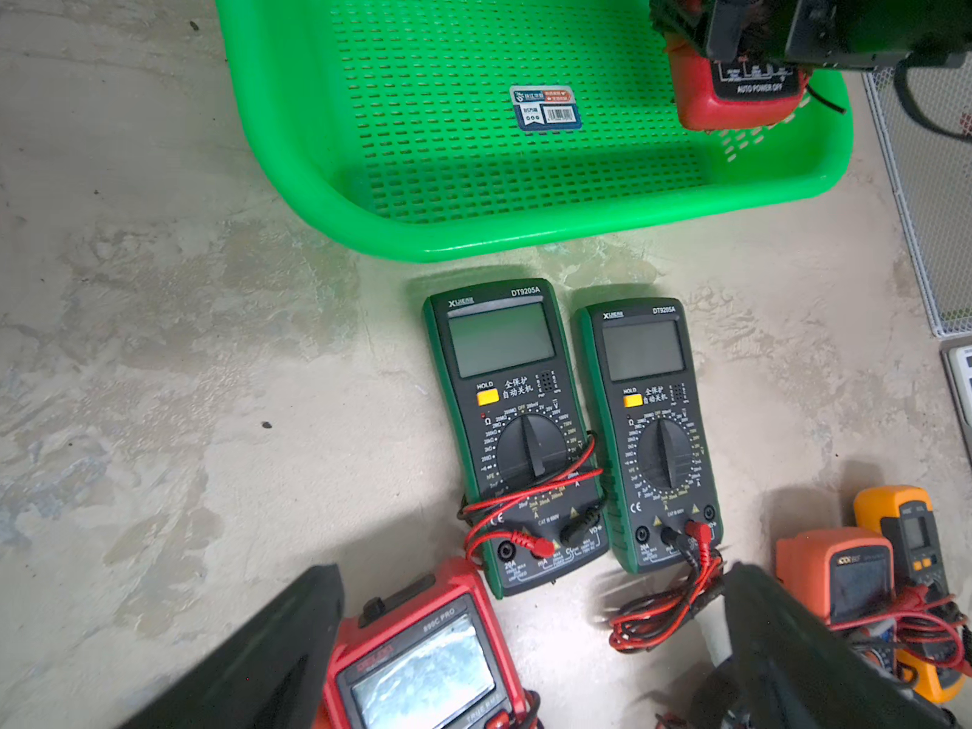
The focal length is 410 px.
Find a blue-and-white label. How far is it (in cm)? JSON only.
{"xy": [545, 107], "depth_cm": 31.0}
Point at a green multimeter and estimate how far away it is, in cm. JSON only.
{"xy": [634, 332], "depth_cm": 28.3}
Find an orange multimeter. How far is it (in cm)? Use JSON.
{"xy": [893, 509], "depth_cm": 31.6}
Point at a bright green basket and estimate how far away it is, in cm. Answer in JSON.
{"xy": [391, 145], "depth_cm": 26.8}
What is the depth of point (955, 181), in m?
0.411
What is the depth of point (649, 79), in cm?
35.1
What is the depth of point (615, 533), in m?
0.266
